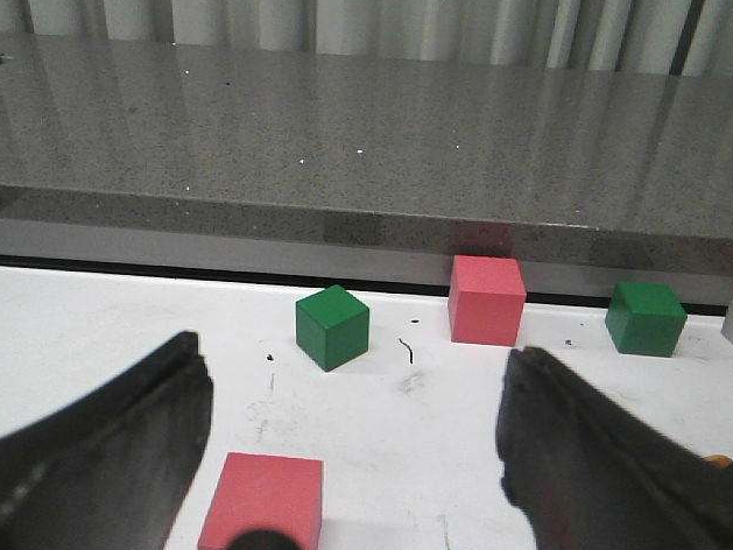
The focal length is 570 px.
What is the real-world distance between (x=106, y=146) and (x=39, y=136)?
9.0 centimetres

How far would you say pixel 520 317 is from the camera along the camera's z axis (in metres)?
0.518

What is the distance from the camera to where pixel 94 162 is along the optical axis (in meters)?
0.623

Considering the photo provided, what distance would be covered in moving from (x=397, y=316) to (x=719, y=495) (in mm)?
503

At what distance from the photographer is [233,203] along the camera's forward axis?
1.839 feet

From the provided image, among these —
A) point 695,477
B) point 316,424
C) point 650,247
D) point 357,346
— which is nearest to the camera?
point 695,477

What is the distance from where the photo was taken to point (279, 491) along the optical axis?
334mm

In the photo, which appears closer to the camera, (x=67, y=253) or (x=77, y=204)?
(x=77, y=204)

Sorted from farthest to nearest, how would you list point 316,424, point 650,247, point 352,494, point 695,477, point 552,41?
1. point 552,41
2. point 650,247
3. point 316,424
4. point 352,494
5. point 695,477

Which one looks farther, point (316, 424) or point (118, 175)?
point (118, 175)

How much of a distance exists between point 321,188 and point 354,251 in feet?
0.249

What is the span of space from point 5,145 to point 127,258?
0.689 feet

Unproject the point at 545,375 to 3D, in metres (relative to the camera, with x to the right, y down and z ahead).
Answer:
(0.030, 0.017, 0.097)

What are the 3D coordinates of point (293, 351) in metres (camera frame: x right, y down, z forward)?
(-0.067, 0.069, 0.522)

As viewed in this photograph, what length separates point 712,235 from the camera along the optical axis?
0.542 meters

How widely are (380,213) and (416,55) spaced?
0.636 metres

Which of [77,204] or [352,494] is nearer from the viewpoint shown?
[352,494]

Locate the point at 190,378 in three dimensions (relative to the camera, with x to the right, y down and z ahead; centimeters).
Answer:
(-3.1, 1.8, 10.1)

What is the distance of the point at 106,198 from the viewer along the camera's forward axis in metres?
0.569

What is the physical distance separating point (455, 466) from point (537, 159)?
40.5 centimetres

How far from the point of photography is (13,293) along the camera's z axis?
57.9cm

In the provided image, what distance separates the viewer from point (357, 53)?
1.078 metres

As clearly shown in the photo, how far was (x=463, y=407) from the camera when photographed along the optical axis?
1.562 ft
